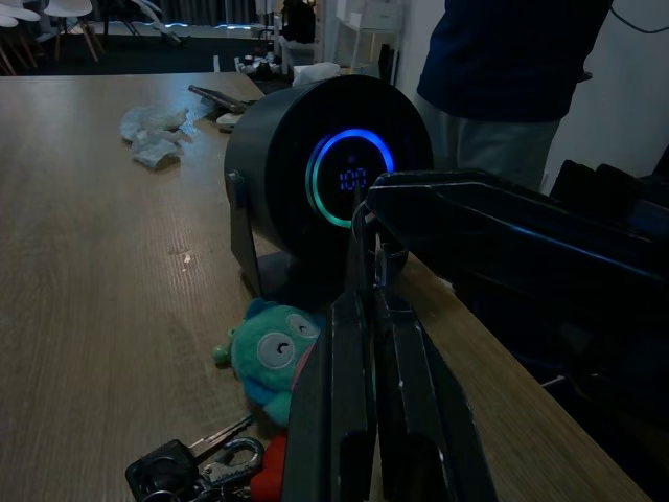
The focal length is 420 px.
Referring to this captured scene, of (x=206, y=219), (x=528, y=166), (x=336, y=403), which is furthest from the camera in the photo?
(x=528, y=166)

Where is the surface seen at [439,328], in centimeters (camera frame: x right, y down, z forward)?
(9.0, 6.3, 35.0)

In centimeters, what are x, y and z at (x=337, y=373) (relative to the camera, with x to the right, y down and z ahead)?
(0.1, 2.0, 7.1)

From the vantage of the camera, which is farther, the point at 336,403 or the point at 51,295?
the point at 51,295

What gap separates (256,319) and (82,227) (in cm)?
25.7

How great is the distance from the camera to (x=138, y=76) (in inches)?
34.02

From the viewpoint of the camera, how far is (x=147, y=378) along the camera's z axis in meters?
0.29

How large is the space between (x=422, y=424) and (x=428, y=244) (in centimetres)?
4.9

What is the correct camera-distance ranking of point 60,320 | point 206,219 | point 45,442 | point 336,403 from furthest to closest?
point 206,219
point 60,320
point 45,442
point 336,403

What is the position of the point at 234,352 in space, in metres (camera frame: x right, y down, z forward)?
(-0.062, 0.064, 0.269)

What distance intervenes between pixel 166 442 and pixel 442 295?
0.25 m

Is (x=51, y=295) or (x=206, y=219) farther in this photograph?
(x=206, y=219)

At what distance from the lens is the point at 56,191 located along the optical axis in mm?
477

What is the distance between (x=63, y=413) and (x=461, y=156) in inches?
34.32

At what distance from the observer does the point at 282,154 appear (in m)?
0.28

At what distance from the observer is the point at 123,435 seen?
0.836 ft

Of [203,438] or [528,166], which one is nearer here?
[203,438]

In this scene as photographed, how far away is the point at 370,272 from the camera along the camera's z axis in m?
0.11

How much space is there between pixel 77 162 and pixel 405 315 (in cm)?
58.2

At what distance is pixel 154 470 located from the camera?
23.2 centimetres

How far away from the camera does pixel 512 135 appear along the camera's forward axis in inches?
34.58

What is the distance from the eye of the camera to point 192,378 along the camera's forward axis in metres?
0.29

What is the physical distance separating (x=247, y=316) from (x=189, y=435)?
81mm
